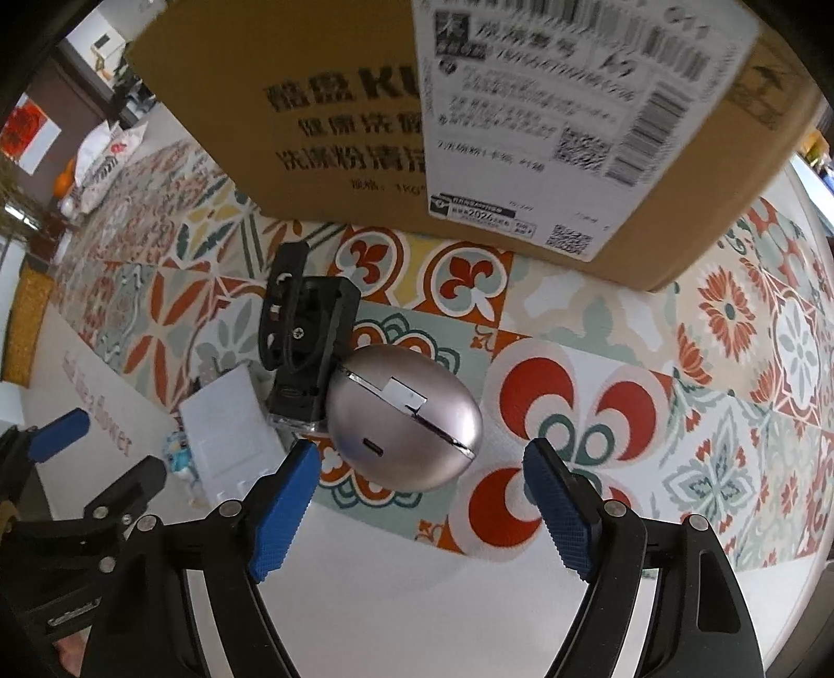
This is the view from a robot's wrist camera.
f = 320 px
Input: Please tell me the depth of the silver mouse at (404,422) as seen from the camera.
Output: approx. 4.2 in
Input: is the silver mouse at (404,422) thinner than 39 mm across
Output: no
